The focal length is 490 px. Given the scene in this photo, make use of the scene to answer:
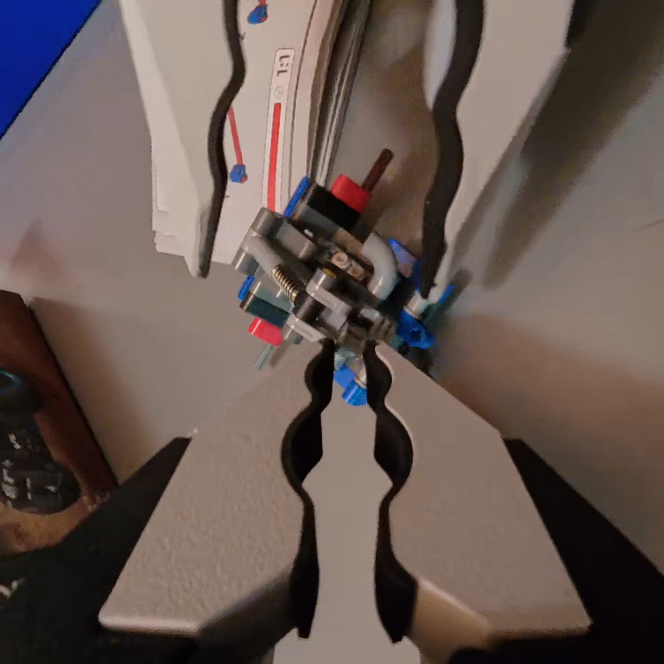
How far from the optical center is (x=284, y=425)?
3.87 inches

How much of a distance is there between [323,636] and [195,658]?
6.28 inches

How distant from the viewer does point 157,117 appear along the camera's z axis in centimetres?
11.6

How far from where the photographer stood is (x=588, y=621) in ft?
0.194

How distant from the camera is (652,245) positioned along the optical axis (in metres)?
0.156

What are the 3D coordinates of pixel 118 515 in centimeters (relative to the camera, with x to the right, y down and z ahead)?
(-3.5, 3.1, 7.7)

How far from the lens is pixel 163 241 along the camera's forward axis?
0.278 meters

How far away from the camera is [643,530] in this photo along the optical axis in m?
0.141

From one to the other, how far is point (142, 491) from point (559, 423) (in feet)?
0.439

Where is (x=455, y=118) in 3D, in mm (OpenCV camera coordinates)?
(28, -46, 117)

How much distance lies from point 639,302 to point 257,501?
0.453ft

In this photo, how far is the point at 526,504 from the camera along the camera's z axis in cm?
7.8

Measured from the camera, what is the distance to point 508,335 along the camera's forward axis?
0.571ft

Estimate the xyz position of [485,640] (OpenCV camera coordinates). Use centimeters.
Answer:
(2.0, 4.0, 5.8)

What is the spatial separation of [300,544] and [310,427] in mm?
32

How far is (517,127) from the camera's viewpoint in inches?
4.67
